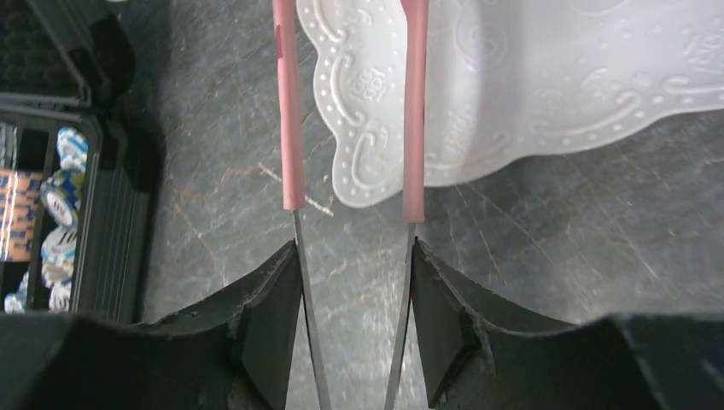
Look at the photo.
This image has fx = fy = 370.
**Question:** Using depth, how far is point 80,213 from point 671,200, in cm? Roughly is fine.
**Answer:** approx 35 centimeters

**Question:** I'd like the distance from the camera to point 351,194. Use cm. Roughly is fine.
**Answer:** 20 centimeters from the camera.

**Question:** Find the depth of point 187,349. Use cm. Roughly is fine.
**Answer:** Somewhere near 5 centimeters.

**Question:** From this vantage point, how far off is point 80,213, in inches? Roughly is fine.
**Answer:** Estimated at 10 inches.

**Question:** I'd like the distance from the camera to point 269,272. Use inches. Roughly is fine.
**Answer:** I'd say 4 inches.

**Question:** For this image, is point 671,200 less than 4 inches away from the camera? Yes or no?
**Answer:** no

